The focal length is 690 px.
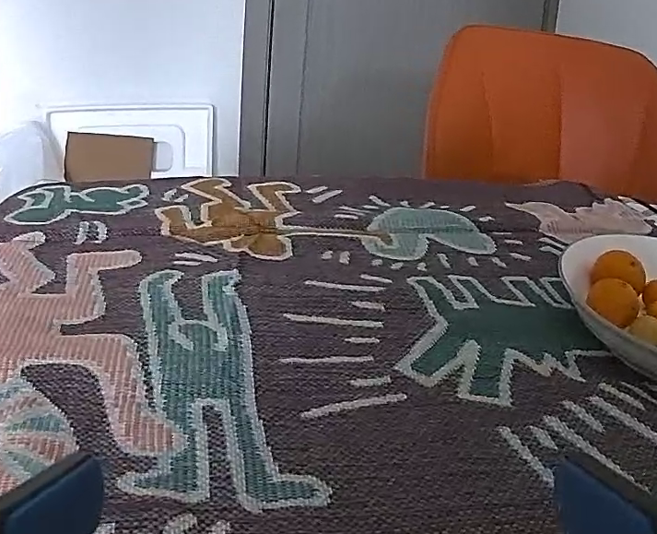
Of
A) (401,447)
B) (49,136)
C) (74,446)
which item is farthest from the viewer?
(49,136)

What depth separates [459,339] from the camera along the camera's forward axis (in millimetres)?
438

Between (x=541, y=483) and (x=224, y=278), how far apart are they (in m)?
0.26

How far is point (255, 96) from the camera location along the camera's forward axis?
1.84 metres

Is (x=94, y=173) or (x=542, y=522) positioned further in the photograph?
(x=94, y=173)

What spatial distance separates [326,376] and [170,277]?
153 millimetres

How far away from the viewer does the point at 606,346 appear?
440 mm

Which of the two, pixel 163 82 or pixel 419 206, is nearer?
pixel 419 206

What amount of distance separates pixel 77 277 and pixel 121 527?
0.820ft

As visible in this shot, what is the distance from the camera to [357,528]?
28.9 centimetres

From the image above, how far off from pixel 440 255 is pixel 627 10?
132.6 centimetres

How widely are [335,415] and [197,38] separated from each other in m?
1.59

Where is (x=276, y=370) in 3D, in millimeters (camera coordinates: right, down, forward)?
(-30, 59, 394)

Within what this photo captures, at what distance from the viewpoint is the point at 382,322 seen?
45.2cm

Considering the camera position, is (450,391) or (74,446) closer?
(74,446)

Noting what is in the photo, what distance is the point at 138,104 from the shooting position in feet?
5.89

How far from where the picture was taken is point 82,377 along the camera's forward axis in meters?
0.36

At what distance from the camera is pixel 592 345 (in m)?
0.44

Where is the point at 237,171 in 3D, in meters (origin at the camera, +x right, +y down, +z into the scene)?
(-0.257, -0.271, 1.918)

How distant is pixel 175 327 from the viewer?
0.42 m

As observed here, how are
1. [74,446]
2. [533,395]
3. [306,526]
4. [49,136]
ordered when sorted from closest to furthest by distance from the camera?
[306,526]
[74,446]
[533,395]
[49,136]

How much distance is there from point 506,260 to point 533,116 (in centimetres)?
50.8

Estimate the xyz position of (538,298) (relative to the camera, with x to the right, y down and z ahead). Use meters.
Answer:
(0.158, 0.023, 0.500)
